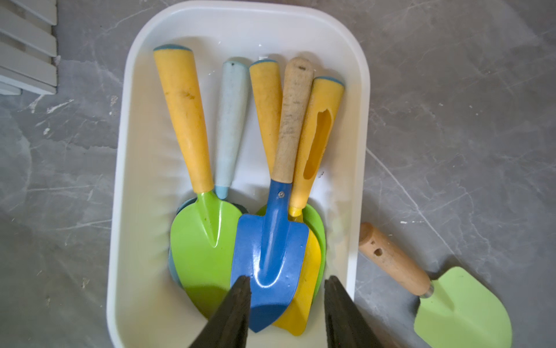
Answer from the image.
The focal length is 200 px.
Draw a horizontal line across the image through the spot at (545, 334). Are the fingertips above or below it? above
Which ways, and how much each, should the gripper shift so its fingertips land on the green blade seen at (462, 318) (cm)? right by 17.6 / down by 11.5 / forward by 5.1
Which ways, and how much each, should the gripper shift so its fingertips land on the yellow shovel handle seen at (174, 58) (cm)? left by 7.3 / up by 9.4 / forward by 8.7
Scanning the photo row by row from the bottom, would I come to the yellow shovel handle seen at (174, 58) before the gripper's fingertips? no
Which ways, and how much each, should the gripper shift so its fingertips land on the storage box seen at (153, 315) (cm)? left by 10.0 / down by 7.1 / forward by 2.6
